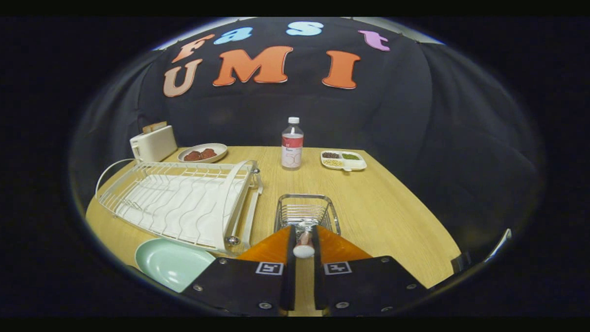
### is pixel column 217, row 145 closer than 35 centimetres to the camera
no

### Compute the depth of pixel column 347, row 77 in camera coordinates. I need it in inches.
roughly 22.0 inches

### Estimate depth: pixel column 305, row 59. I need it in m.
roughly 0.529 metres

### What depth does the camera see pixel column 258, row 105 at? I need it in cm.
roughly 62.1 centimetres

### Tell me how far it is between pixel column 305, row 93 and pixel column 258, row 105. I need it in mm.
roughly 201 millimetres

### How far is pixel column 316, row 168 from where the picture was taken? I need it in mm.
roughly 513 millimetres

